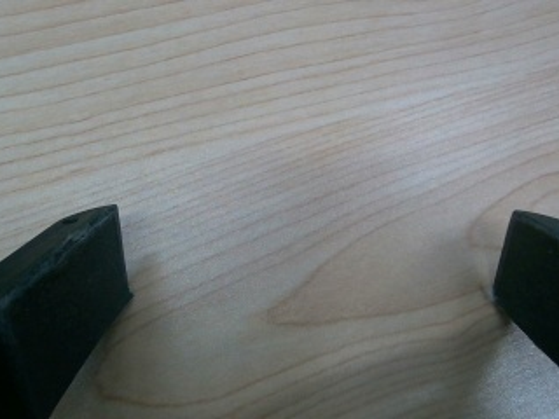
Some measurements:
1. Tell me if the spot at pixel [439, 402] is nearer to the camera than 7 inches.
Yep
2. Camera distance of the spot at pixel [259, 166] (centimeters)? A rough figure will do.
Approx. 11 centimeters
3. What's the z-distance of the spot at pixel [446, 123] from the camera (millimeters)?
Approx. 121 millimeters
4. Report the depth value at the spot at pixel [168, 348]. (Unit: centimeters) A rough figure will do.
Approx. 9 centimeters
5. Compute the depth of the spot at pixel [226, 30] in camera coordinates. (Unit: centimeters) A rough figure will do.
Approx. 14 centimeters
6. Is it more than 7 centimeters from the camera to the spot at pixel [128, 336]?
Yep
